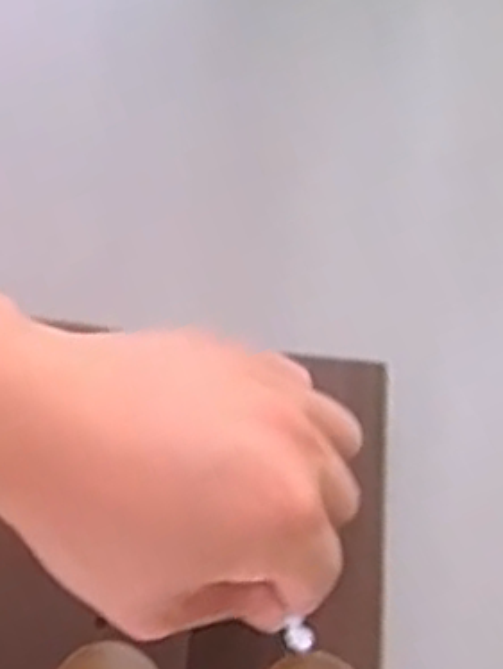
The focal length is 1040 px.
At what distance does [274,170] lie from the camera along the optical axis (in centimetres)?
41.0

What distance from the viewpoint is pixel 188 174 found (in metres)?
0.408

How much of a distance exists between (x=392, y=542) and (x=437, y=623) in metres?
0.030

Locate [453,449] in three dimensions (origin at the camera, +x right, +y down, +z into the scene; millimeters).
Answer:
(73, 41, 400)

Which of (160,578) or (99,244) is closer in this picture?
(160,578)

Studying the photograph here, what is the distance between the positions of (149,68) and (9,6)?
6.8 cm

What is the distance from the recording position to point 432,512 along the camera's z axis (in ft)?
1.311

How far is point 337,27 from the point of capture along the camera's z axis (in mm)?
429

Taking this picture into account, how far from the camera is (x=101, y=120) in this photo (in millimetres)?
413

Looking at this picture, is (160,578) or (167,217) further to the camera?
(167,217)

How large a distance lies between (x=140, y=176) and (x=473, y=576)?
19.1 centimetres

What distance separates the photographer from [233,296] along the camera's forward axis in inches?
15.58

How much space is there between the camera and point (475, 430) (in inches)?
15.76

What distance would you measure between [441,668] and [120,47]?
26.4 centimetres

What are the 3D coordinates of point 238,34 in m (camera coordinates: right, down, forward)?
(-0.005, -0.125, 0.423)

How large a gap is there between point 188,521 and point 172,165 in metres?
0.169

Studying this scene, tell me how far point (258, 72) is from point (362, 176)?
0.200 ft

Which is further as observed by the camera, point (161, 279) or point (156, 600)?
point (161, 279)

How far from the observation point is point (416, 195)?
16.11 inches

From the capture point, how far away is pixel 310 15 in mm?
430

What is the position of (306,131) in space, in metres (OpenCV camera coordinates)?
(0.022, -0.081, 0.414)
